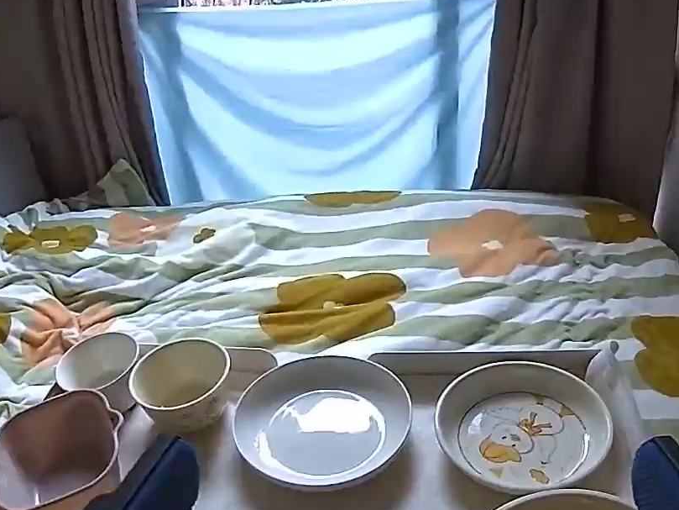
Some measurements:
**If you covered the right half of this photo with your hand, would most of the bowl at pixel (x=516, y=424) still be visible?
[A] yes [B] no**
B

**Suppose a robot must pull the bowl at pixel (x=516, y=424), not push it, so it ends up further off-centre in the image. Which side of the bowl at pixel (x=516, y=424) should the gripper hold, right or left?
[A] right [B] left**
A

